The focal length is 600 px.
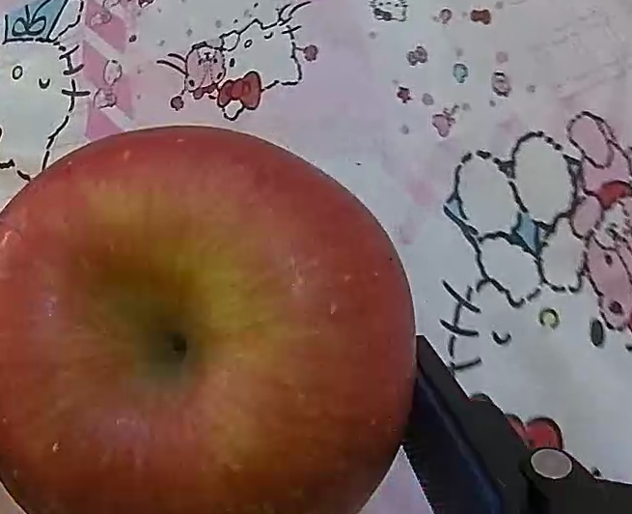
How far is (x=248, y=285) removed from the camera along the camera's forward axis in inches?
3.20

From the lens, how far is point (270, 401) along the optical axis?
78 mm

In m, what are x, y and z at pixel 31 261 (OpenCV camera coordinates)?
(-0.041, 0.001, 0.080)

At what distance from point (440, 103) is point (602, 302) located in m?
0.102

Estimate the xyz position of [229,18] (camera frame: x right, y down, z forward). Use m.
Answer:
(-0.040, -0.117, 0.274)

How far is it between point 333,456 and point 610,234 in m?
0.166

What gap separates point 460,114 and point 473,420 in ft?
0.548

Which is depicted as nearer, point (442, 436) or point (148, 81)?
point (442, 436)

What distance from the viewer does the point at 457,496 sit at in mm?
86

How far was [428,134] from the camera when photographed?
0.234 metres

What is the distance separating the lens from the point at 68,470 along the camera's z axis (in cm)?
7.4

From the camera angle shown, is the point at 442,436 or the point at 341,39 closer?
the point at 442,436

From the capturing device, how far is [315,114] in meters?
0.246

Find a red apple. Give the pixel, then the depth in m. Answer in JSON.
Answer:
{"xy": [188, 351], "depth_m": 0.082}

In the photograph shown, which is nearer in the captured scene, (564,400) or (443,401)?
(443,401)

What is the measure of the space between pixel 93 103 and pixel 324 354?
24.7cm

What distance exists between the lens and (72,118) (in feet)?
0.918

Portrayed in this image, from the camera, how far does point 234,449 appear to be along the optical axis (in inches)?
3.01
